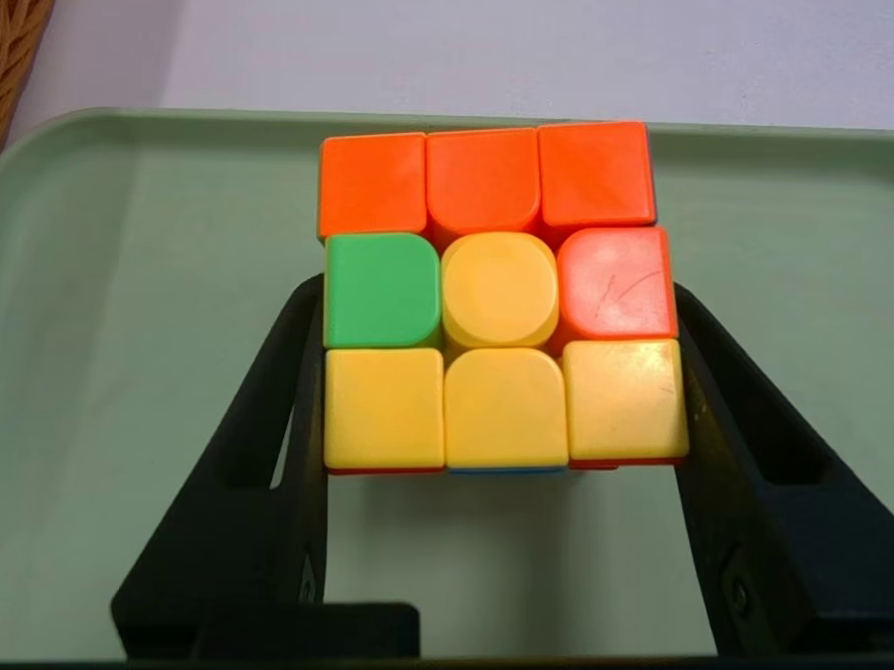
(1) width of the cube at (501,289)? No need to be exact.
Solution: Around 2 cm.
(2) depth from camera for the cube at (501,289)
No need to be exact.
Solution: Around 11 cm.
